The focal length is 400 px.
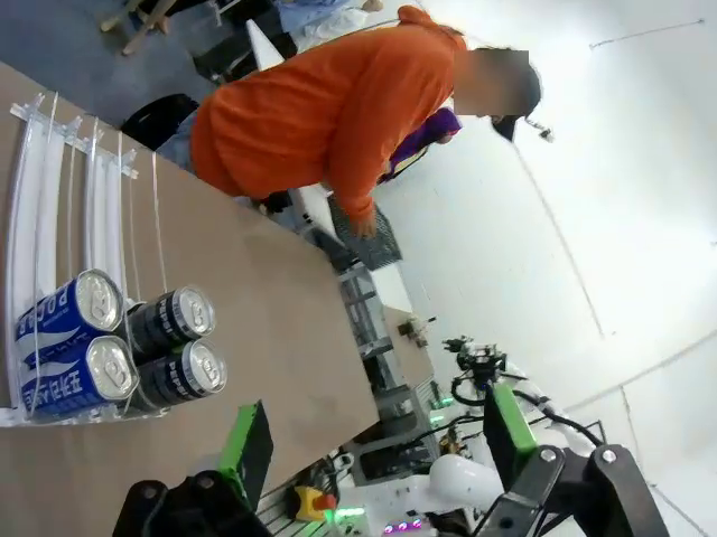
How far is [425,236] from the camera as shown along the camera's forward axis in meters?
4.708

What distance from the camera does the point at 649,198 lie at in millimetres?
3587

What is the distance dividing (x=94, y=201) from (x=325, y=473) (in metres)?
0.908

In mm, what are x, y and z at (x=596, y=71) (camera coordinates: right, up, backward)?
(2697, 2566, -3728)

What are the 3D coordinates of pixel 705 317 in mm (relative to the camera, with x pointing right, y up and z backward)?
(3562, -290, -3195)

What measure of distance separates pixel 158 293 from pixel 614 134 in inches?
187.56

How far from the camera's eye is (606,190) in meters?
3.830

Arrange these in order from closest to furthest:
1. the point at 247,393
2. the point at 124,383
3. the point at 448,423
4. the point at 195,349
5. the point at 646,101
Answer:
the point at 124,383 < the point at 195,349 < the point at 247,393 < the point at 448,423 < the point at 646,101

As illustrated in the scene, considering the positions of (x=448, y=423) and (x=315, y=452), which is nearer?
(x=315, y=452)

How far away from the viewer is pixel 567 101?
154.45 inches

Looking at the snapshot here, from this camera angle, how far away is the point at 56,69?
133.1 centimetres

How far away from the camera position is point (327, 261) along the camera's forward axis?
1.371 m

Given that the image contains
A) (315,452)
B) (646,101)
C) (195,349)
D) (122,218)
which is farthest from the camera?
(646,101)

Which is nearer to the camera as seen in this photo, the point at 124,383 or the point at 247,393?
the point at 124,383

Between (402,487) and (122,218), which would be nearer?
(122,218)

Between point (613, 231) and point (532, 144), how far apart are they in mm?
1342

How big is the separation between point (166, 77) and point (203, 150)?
212.7 centimetres

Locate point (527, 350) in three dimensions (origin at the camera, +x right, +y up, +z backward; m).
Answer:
(1.734, -0.661, -4.111)

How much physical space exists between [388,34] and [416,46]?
0.077m

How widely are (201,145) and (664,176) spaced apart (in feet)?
15.052

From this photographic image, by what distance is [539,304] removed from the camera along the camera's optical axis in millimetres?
4129

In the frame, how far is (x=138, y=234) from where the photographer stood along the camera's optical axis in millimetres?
530

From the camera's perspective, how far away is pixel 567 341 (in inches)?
155.16
